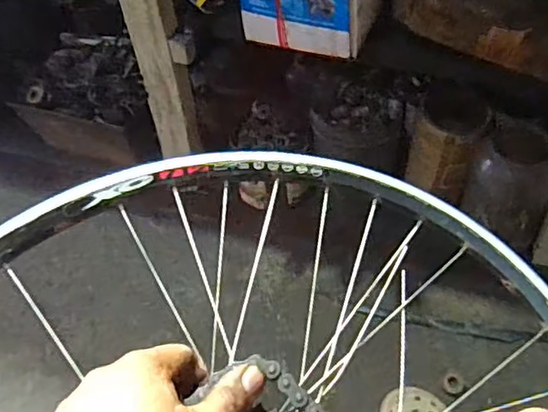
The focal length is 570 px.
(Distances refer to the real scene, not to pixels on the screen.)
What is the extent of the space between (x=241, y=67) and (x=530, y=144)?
64.4cm

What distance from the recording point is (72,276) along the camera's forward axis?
1208 mm

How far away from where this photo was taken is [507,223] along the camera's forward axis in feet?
3.182

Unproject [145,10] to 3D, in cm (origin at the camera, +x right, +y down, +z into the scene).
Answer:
(-18.8, -30.1, 88.7)

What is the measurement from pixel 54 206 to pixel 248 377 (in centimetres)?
22.8

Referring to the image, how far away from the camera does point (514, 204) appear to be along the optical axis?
94.7 centimetres

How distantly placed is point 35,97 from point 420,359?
0.888 meters

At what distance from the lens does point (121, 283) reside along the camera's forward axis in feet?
4.035

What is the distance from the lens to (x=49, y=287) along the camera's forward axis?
3.918ft

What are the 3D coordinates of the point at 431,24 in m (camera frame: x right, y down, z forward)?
(0.237, -0.271, 0.800)

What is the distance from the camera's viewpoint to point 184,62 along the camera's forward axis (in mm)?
956

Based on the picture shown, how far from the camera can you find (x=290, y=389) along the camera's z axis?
0.394 m

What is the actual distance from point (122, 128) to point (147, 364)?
0.862 metres

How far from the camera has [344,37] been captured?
0.834m

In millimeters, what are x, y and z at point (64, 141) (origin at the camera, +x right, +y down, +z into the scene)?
(-411, -143, 1257)

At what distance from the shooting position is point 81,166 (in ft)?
4.298
